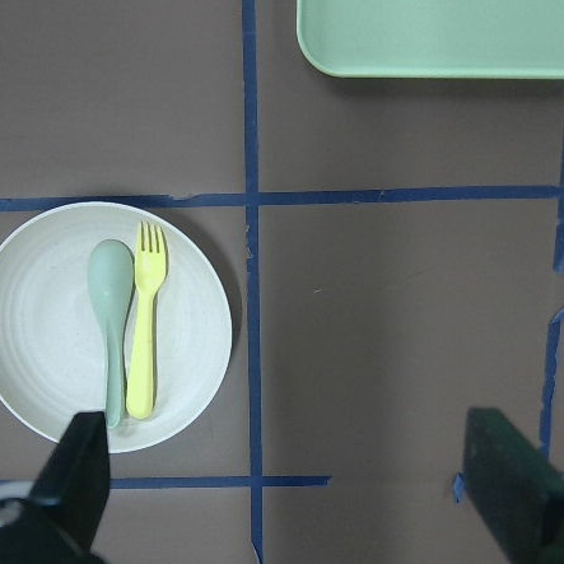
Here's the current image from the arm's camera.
Operator: Give the along-axis distance from the fingertip plane to the round off-white plate at pixel (37, 338). Round it.
Robot: Around 12 inches forward.
Operator: In this image, is the fork at pixel (150, 245) less than 10 inches from the tips of the fingers? Return a boolean.
Robot: False
Operator: Say whether the round off-white plate at pixel (37, 338) is left of the gripper. Return a boolean.
Robot: True
